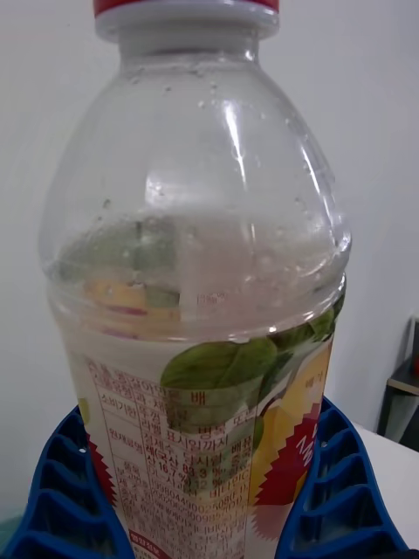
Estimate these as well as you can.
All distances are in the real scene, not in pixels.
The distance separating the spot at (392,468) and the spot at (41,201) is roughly 31.8 inches.
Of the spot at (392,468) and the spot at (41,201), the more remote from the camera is the spot at (392,468).
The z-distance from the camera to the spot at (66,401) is 11.1 inches.
